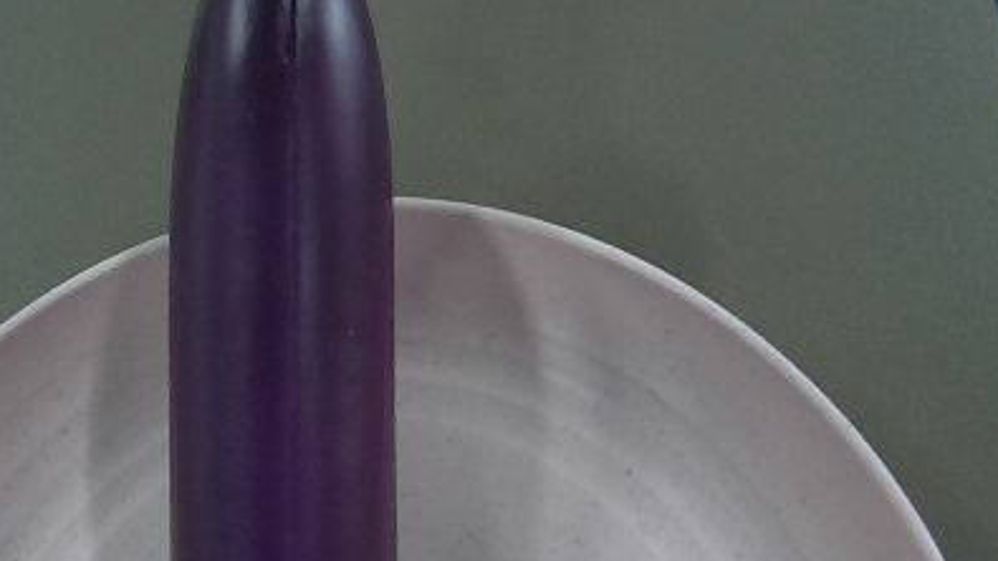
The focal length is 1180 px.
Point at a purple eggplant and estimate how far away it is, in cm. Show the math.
Position in the image: (284, 190)
Edge pixels: (170, 395), (392, 393)
Size in the image = √((392 − 170)² + (395 − 393)²) = 222 px
Physical size ≈ 3.9 cm
Distance = focal length × physical size ÷ size in the image = 1180 × 3.9 ÷ 222 = 20.7 cm
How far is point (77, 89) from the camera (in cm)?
29.2
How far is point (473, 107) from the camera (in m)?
0.276
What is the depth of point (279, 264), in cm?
19.8
